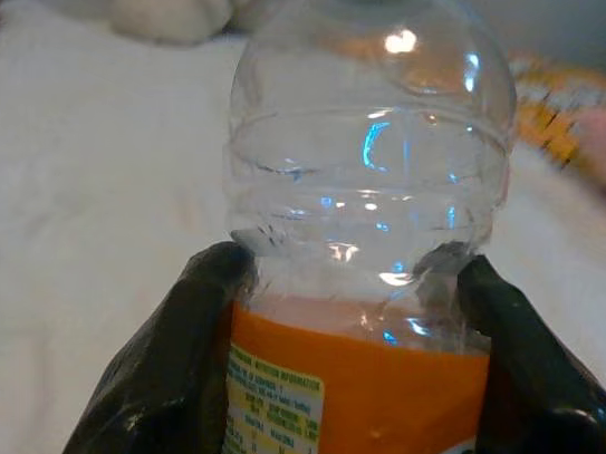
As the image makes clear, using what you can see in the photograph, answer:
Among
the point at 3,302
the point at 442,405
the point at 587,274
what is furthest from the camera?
the point at 587,274

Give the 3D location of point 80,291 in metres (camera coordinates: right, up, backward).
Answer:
(-0.136, -0.040, -0.275)

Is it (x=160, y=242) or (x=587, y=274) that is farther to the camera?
(x=587, y=274)

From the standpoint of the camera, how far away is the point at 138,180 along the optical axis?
40.9cm

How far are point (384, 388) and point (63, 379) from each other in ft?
0.696

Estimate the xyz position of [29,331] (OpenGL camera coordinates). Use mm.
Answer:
(-147, -56, -241)

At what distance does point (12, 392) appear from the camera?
0.209 meters

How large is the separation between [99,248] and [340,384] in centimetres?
29.4

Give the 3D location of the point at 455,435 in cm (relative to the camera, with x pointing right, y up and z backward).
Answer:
(2.2, -3.1, -6.7)

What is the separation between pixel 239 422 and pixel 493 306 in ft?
0.151

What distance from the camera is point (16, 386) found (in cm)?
21.2

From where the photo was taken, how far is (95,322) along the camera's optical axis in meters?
0.256

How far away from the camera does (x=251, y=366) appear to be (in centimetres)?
7.1

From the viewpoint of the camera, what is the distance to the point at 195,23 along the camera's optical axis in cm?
88.2

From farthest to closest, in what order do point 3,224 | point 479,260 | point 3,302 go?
point 3,224, point 3,302, point 479,260

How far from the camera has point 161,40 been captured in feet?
2.773

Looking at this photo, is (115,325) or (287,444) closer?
(287,444)

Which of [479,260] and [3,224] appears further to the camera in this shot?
[3,224]

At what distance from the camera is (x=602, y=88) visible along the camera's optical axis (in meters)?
1.130

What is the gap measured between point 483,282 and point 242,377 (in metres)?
0.046

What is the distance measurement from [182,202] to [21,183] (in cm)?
12.8

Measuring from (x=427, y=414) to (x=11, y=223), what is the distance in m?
0.340

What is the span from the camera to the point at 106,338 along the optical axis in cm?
24.9
